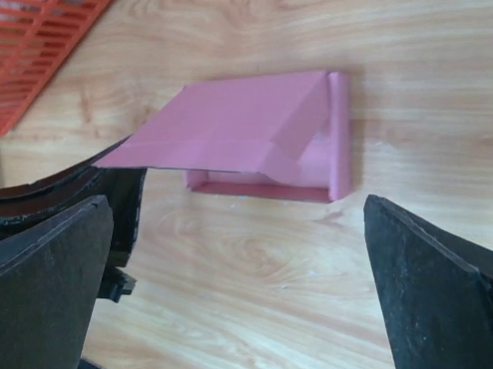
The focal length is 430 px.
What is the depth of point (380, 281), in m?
0.131
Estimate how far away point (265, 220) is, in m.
0.332
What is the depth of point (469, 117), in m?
0.247
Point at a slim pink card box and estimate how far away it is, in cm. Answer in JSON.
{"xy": [254, 132], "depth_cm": 23.0}
